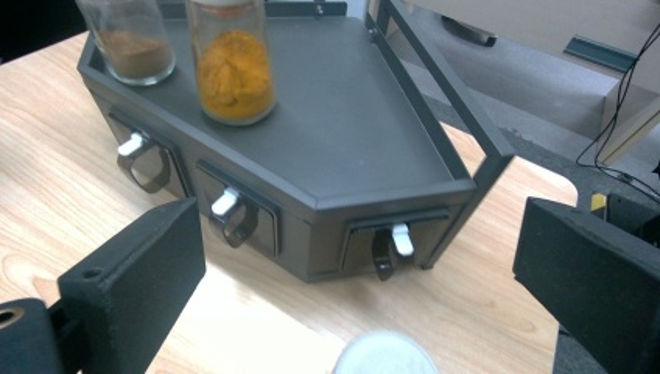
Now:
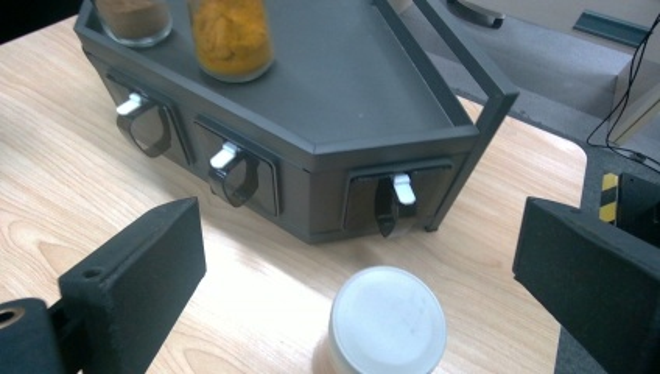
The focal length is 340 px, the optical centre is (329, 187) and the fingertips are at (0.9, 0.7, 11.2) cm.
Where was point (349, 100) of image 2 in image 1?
[349, 146]
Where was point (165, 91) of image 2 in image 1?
[167, 134]
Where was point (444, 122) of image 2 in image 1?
[444, 174]
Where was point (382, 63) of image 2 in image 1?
[381, 106]
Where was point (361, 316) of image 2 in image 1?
out of view
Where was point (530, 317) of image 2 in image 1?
[522, 359]
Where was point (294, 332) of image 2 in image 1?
out of view
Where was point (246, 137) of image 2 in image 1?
[248, 186]
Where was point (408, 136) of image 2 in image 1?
[408, 190]
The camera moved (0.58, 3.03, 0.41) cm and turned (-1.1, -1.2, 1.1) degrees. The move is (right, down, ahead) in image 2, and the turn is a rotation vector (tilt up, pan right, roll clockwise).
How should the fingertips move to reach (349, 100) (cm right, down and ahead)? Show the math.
In image 1: (349, 146)
Lens distortion: small
With the camera's turn undone = (349, 146) rotated by (1.1, 1.2, -1.1) degrees = (355, 139)
Shift in y = 139 - 100 = 39 px
Pixels from centre = 139 - 187 = -48 px
Depth = (focal length * move down - pixels from centre * move ahead) / shift = (340 * 3.03 - (-48) * 0.41) / 39 = (1030.2 - (-19.68)) / 39 = 1049.88 / 39 = 26.9 cm
Right of the camera = (x - centre x) * depth / focal length = (349 - 329) * 26.9 / 340 = 1.6 cm
Down from the camera = (y - centre y) * depth / focal length = (100 - 187) * 26.9 / 340 = -6.9 cm
From the fingertips = (right, down, depth) - fingertips = (1.6, -6.9, 26.9) - (0.9, 0.7, 11.2) = (0.7, -7.6, 15.7) cm
Would the fingertips close on that exact spot? no
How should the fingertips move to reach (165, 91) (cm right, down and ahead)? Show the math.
In image 1: (167, 134)
Lens distortion: small
With the camera's turn undone = (167, 134) rotated by (1.1, 1.2, -1.1) degrees = (174, 131)
Shift in y = 131 - 91 = 40 px
Pixels from centre = 131 - 187 = -56 px
Depth = (focal length * move down - pixels from centre * move ahead) / shift = (340 * 3.03 - (-56) * 0.41) / 40 = (1030.2 - (-22.96)) / 40 = 1053.16 / 40 = 26.3 cm
Right of the camera = (x - centre x) * depth / focal length = (165 - 329) * 26.3 / 340 = -12.7 cm
Down from the camera = (y - centre y) * depth / focal length = (91 - 187) * 26.3 / 340 = -7.4 cm
From the fingertips = (right, down, depth) - fingertips = (-12.7, -7.4, 26.3) - (0.9, 0.7, 11.2) = (-13.6, -8.1, 15.1) cm
Would the fingertips close on that exact spot? no
